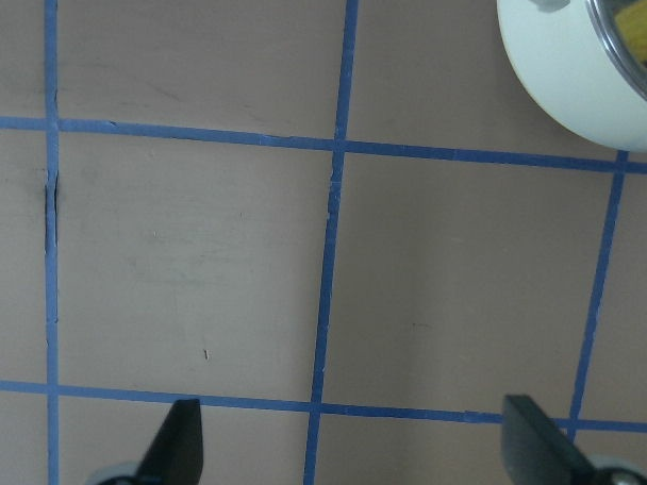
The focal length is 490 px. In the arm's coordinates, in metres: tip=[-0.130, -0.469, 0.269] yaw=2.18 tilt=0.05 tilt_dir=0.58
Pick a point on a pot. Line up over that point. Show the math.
Pot: pixel (573, 28)
Where the gripper would land: (324, 250)
Offset right in the picture ≈ 0.147 m
Offset up in the picture ≈ 0.156 m
Picture right, in the arm's axes = (cos(yaw), sin(yaw)) = (cos(2.18), sin(2.18)) = (-0.572, 0.820)
Picture up, in the arm's axes = (-sin(yaw), cos(yaw)) = (-0.820, -0.572)
Move = offset right × picture right + offset up × picture up = 0.147 × (-0.572, 0.820) + 0.156 × (-0.820, -0.572) = (-0.212, 0.031) m
Target = tip + move = (-0.130, -0.469) + (-0.212, 0.031) = (-0.342, -0.438) m
Distance to move = √((-0.212)² + 0.031²) = 0.214 m
Lined up before the move (within 0.02 m)? 0.214 ≥ 0.02, so no
